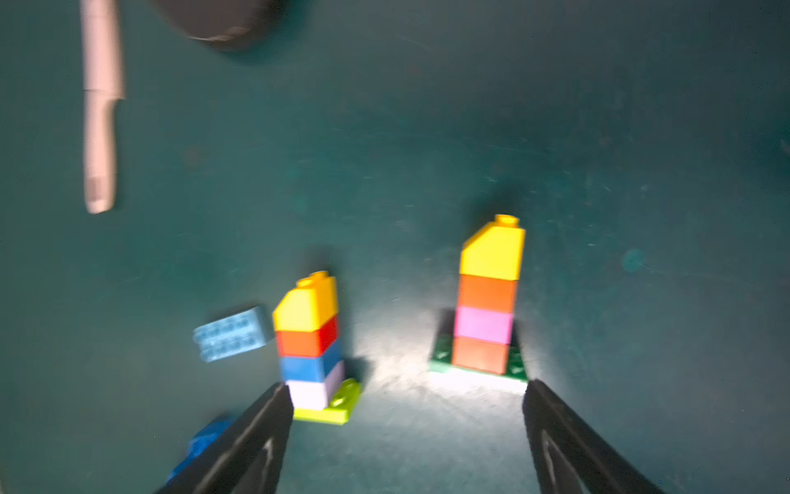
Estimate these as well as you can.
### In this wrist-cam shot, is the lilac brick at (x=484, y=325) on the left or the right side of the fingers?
Right.

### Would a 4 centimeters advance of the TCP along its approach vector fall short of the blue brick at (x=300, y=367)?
Yes.

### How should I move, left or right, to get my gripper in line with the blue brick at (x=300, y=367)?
Left.

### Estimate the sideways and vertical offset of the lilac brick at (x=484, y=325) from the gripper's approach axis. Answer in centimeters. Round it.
5 centimeters to the right, 3 centimeters down.

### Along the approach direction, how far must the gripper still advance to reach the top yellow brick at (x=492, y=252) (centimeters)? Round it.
8 centimeters.

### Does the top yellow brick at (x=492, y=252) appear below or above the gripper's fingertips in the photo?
Above.

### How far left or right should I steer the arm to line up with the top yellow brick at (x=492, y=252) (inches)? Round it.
2 inches to the right.

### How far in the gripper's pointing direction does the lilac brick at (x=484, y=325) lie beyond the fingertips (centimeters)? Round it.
7 centimeters.

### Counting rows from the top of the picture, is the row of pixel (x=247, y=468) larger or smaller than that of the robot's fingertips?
Larger.

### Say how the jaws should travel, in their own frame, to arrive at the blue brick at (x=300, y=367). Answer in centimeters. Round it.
8 centimeters to the left, 8 centimeters down, 8 centimeters forward.

